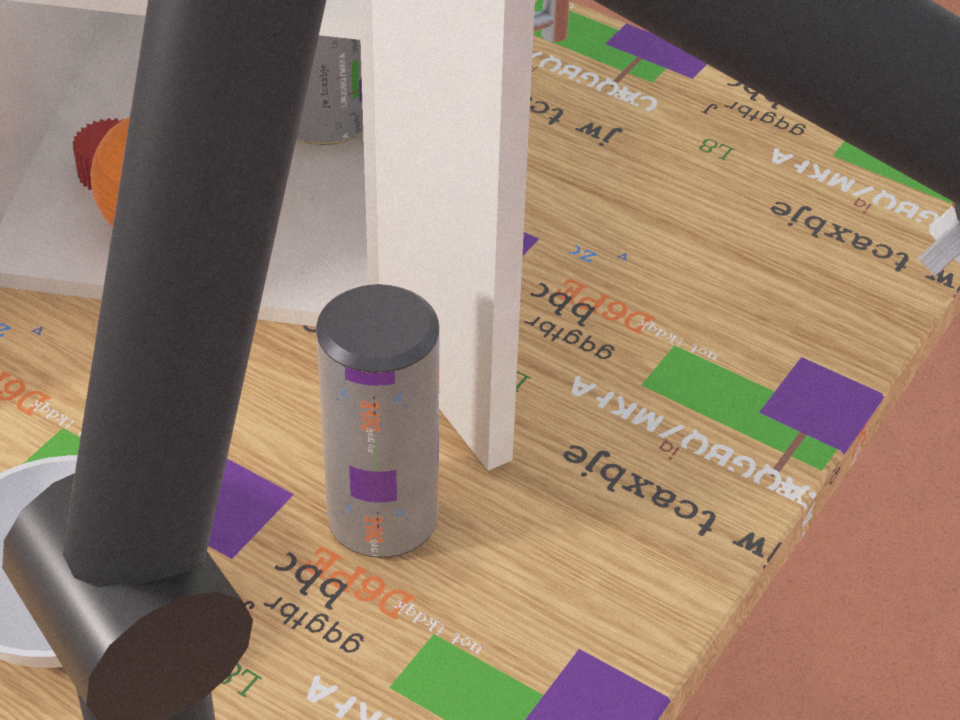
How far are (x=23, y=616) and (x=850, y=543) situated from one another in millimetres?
1201

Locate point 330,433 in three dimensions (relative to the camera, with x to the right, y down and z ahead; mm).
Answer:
(-66, 33, 838)

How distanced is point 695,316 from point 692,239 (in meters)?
0.061

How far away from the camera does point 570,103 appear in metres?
1.132

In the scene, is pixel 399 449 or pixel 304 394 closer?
pixel 399 449

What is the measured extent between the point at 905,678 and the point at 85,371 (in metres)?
1.064

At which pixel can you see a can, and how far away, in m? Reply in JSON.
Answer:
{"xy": [380, 418], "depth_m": 0.815}

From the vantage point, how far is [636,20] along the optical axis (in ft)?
1.706

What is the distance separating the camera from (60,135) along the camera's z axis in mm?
1085

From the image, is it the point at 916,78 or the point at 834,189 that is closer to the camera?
the point at 916,78

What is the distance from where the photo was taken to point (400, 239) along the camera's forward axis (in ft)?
3.001

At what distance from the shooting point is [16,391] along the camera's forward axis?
0.959 m

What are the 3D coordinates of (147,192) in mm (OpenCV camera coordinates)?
(-94, -47, 533)

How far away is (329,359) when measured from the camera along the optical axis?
802 millimetres

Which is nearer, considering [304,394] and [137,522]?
[137,522]

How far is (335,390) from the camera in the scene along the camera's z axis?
2.665ft

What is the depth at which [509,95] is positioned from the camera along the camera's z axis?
762mm

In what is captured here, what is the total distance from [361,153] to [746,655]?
89.1 cm
